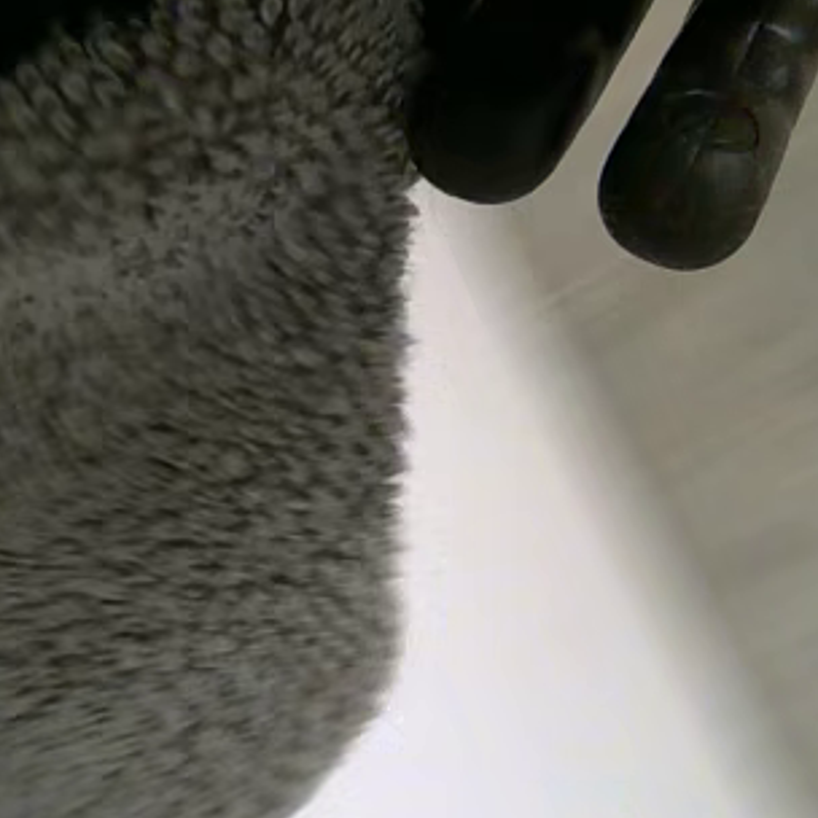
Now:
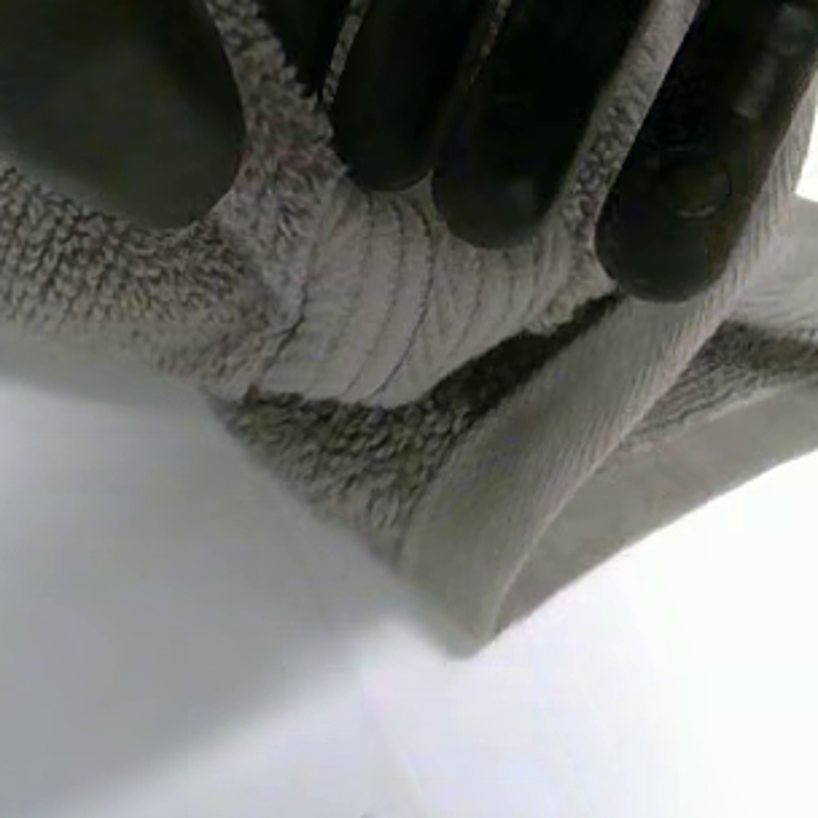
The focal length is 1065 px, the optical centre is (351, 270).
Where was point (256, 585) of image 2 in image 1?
out of view
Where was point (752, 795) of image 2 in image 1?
out of view
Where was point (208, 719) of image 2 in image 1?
out of view
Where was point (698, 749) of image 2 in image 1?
out of view
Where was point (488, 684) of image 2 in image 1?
out of view
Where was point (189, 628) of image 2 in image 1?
out of view
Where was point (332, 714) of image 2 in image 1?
out of view
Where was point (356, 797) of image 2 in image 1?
out of view
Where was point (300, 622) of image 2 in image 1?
out of view
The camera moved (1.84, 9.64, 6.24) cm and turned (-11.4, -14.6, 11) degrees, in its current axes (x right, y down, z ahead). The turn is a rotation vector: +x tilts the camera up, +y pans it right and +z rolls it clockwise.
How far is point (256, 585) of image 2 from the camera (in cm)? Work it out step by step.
In image 1: out of view, so can't triangulate
Depth by eye ≈ 16.9 cm
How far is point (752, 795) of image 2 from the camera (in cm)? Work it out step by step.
In image 1: out of view, so can't triangulate
Depth by eye ≈ 19.9 cm
